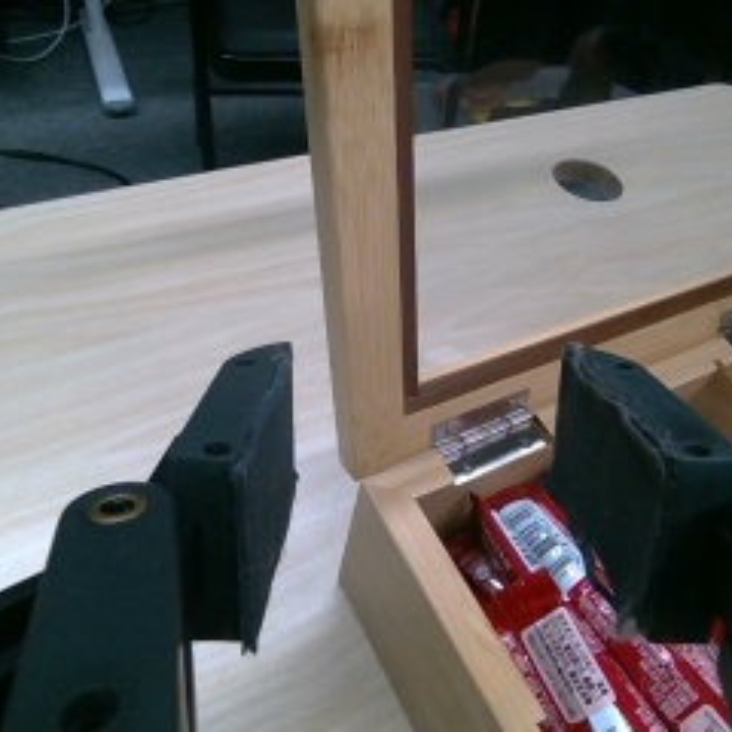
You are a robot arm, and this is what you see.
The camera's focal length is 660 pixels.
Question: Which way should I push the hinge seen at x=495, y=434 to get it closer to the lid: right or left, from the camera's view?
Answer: right

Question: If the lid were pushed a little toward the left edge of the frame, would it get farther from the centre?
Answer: no

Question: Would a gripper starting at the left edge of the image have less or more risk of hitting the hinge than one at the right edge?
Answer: less

